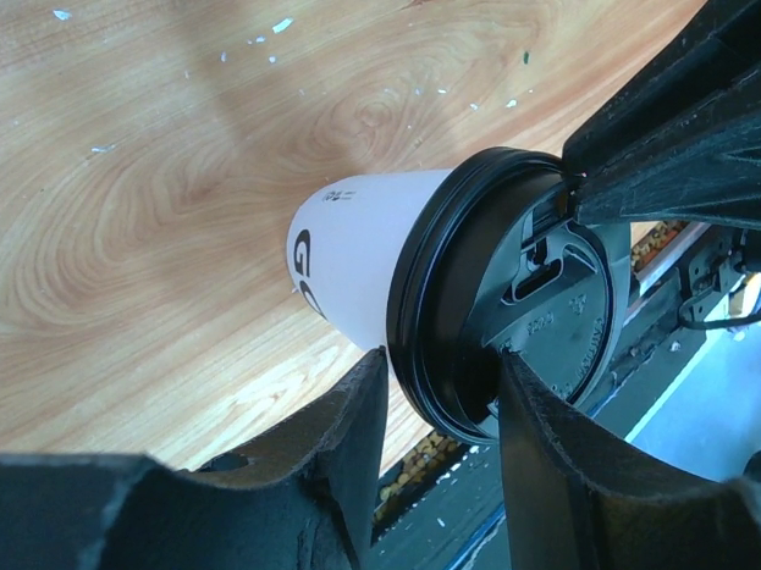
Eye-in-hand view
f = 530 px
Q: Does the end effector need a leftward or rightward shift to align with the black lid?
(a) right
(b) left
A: a
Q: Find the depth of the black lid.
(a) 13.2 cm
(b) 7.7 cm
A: a
